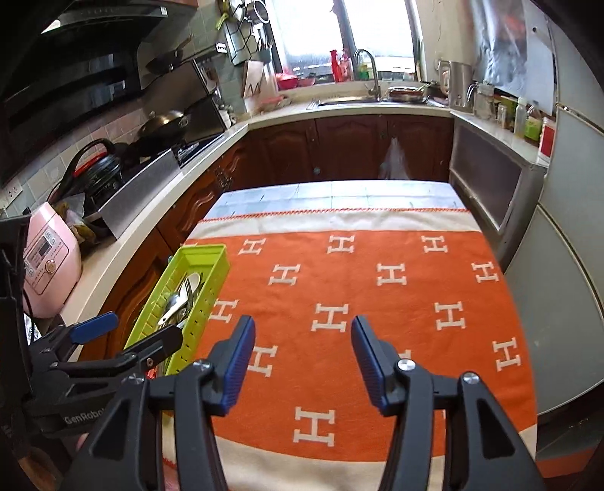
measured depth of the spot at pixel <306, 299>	340 mm
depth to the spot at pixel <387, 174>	1118 mm
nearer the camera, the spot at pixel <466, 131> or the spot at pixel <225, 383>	The spot at pixel <225, 383>
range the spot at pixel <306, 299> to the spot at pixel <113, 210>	490 mm
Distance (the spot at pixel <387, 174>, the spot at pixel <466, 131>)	504 mm
